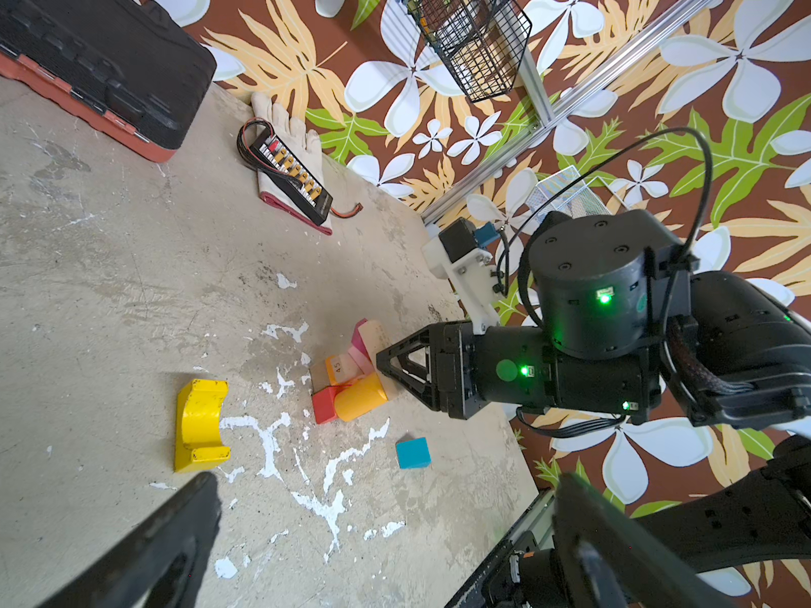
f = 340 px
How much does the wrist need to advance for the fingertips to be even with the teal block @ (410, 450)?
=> 0.251 meters or so.
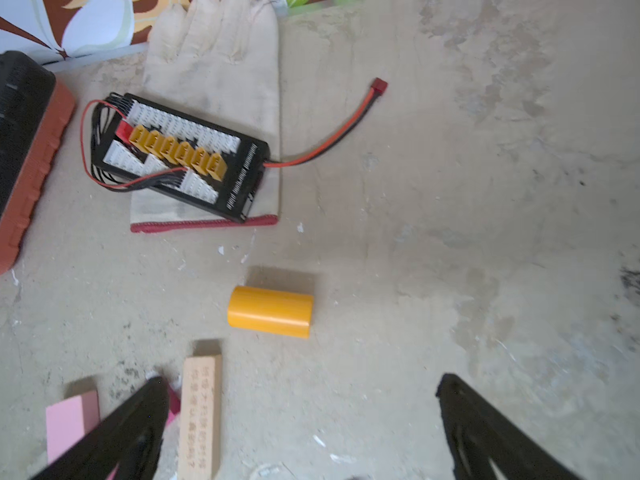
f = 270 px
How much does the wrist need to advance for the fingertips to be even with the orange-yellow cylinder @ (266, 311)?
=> 0.090 meters or so.
